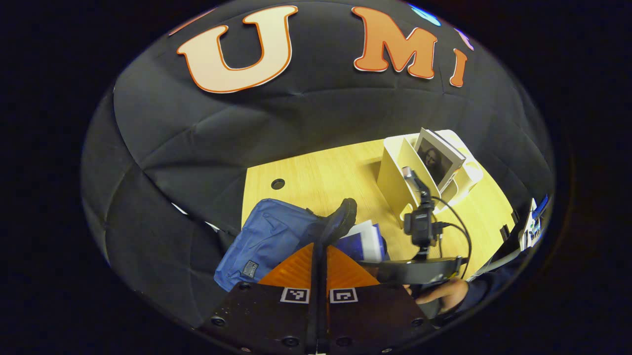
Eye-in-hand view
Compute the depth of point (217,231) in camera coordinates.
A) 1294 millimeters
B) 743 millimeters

B

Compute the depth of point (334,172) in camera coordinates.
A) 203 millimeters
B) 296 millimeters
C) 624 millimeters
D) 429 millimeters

C

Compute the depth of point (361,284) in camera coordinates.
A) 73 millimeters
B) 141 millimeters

A

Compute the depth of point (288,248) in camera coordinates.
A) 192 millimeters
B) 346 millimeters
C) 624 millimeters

B

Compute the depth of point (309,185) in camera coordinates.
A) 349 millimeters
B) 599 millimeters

B

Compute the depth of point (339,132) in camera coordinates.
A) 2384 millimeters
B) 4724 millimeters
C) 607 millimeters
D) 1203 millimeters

C

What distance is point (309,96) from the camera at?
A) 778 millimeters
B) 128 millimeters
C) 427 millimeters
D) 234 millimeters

C

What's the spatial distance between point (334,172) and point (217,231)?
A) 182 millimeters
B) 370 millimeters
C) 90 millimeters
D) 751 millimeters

D

